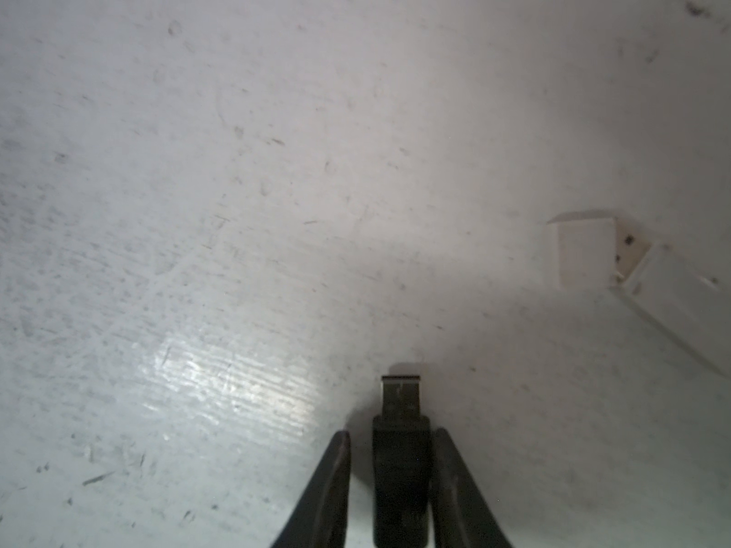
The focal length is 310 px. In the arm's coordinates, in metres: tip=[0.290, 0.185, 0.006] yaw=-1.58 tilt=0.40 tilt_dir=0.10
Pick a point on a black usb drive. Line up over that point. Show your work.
Black usb drive: pixel (400, 455)
Spot straight below the gripper: (391, 447)
Gap right in the image ~ 0.003 m
Gap up in the image ~ 0.001 m
Image right, in the arm's axes = (cos(yaw), sin(yaw)) = (cos(-1.58), sin(-1.58)) = (-0.009, -1.000)
Image up, in the arm's axes = (-sin(yaw), cos(yaw)) = (1.000, -0.009)
Move = gap right * image right + gap up * image up = 0.003 * (-0.009, -1.000) + 0.001 * (1.000, -0.009) = (0.001, -0.003) m
Target = tip + move = (0.290, 0.185) + (0.001, -0.003) = (0.291, 0.182) m
Distance to move = sqrt(0.001**2 + (-0.003)**2) = 0.003 m
Lined up already (within 0.02 m)? 0.003 < 0.02, so yes
